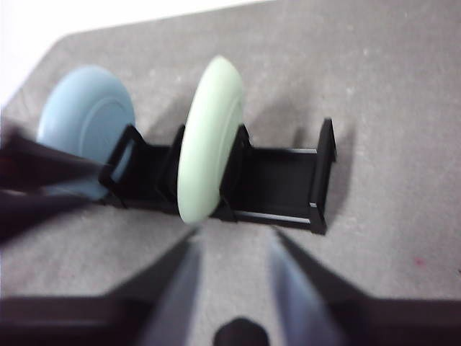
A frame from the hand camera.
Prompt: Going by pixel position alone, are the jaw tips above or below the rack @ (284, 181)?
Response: In the 2D image, the jaw tips are below the rack @ (284, 181).

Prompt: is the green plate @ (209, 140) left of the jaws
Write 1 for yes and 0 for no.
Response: 1

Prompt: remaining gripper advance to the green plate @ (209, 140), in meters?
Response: 0.193 m in the pointing direction.

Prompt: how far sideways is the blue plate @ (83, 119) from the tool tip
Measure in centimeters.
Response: Looks like 19.0 cm to the left.

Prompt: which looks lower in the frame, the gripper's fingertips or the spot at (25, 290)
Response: The spot at (25, 290) is lower in the frame.

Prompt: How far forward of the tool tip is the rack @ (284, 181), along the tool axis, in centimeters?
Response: Looks like 30.6 cm.

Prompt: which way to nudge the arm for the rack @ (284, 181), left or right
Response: Right, judging by the image.

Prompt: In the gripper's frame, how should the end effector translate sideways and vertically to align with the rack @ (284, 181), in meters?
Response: You'd move 0.067 m to the right and 0.101 m down.

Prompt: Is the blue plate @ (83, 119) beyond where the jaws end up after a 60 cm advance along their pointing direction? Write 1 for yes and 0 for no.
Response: 0

